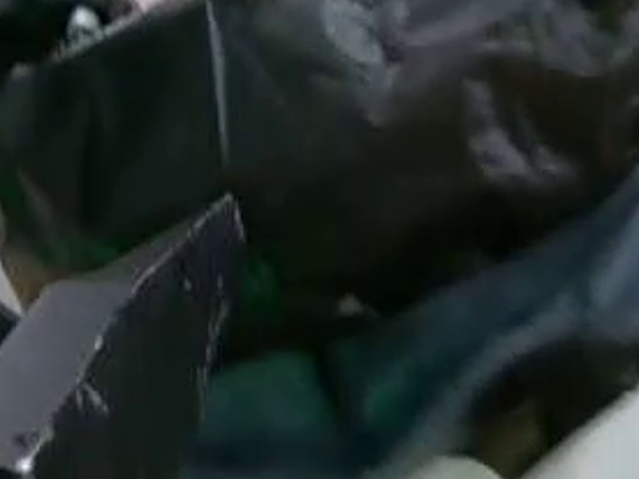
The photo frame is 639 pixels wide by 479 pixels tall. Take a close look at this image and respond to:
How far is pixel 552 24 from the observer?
16.2cm

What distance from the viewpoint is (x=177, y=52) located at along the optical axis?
184mm

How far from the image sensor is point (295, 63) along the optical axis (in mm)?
172

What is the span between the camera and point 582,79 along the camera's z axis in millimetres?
161

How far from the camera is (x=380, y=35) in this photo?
0.167 metres

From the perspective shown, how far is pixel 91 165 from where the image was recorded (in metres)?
0.205

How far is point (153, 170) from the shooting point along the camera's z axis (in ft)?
0.636

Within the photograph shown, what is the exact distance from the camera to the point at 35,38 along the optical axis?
272 millimetres

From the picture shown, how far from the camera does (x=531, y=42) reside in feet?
0.531
